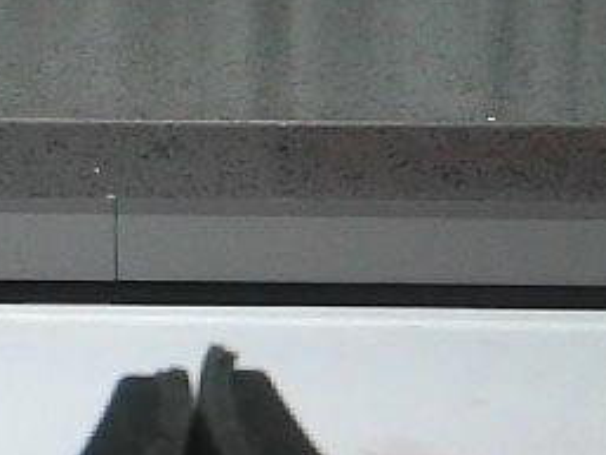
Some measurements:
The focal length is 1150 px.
- Distance of the surface at x=203, y=425 from the lens?
- 11.0 centimeters
- How far from the camera would you say the surface at x=107, y=253 is?
- 56.8 centimeters
- how far away is the surface at x=90, y=180 from the surface at x=203, y=425
- 44.2 centimeters
- what depth is the surface at x=569, y=291 at
- 59.1 centimeters
- How far is the surface at x=338, y=130 from where the picture was taken?
- 53.6 centimeters
- How far off is the surface at x=314, y=406 from whoever took this picture?
- 49.6 centimeters
- Can you tell how far the surface at x=90, y=180 is from the camera?
- 54.0 centimeters
